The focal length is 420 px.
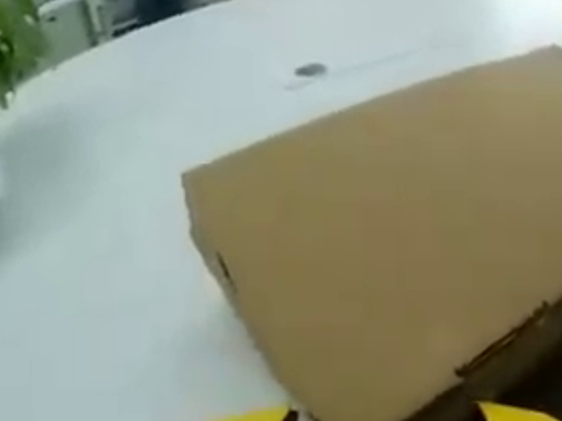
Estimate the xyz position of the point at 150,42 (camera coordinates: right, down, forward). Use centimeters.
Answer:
(-27.8, -33.0, 77.7)

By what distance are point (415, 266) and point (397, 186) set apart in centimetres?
4.4

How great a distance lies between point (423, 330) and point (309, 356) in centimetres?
3.6

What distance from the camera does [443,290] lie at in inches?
5.03

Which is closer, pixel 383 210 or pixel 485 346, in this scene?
pixel 485 346

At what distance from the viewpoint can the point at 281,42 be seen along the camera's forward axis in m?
0.606

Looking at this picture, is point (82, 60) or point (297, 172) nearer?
point (297, 172)

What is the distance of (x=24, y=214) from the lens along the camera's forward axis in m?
0.399

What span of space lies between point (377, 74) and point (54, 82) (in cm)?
66.3

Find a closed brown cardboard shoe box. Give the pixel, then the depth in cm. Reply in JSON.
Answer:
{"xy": [431, 228], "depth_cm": 14.9}

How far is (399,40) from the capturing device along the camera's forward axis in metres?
0.545

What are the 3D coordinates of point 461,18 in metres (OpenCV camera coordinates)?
(0.283, -0.325, 0.602)

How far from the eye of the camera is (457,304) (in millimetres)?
122

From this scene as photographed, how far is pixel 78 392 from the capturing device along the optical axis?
22.9cm

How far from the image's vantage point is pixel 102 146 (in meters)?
0.465

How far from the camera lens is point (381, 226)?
155mm

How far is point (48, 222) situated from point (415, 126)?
1.159 feet

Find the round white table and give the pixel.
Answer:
(32, 368)

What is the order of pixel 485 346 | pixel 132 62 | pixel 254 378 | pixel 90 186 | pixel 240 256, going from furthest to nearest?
pixel 132 62 > pixel 90 186 > pixel 254 378 > pixel 240 256 > pixel 485 346
